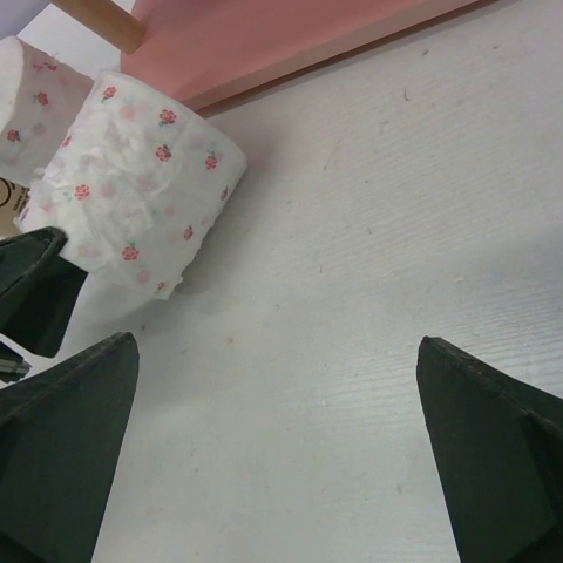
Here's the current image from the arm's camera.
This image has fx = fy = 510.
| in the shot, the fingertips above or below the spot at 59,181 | Below. |
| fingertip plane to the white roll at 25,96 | 26.7 cm. |
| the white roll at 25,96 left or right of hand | Left. |
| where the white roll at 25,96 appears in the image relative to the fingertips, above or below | Above. |
